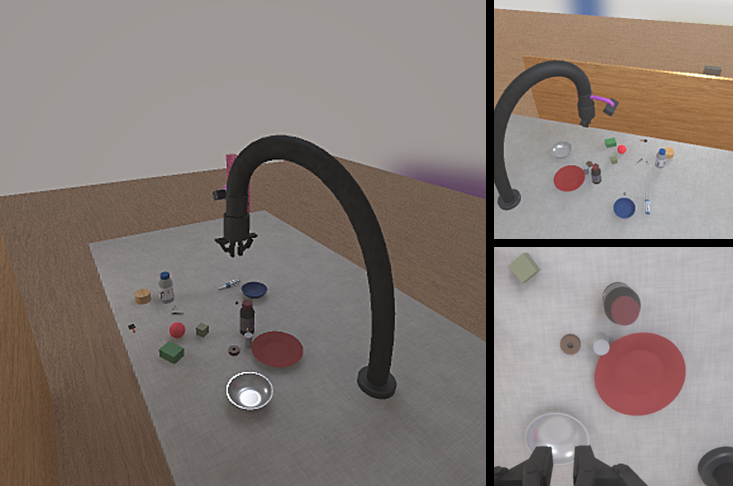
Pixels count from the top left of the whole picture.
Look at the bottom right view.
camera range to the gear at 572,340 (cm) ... 39.5
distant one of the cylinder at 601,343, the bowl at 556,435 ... bowl
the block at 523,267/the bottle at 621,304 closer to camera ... bottle
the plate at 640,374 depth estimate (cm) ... 43.1
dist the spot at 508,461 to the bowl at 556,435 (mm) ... 113
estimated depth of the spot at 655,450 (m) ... 0.497
